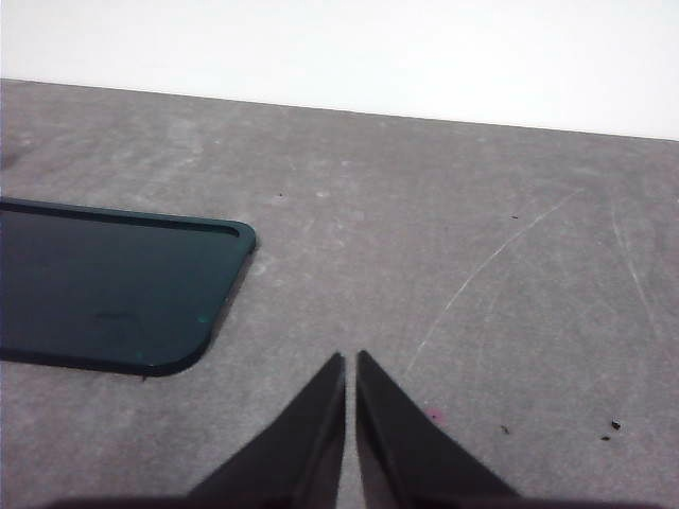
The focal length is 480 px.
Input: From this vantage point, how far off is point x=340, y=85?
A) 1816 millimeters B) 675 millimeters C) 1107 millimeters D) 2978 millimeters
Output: B) 675 millimeters
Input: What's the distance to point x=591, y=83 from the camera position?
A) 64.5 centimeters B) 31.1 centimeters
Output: A) 64.5 centimeters
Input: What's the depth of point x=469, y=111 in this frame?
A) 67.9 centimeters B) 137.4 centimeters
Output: A) 67.9 centimeters
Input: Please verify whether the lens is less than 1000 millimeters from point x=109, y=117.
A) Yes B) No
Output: A) Yes
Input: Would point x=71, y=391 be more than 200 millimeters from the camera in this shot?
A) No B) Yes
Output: B) Yes
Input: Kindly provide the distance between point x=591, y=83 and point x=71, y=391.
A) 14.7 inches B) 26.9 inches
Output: B) 26.9 inches
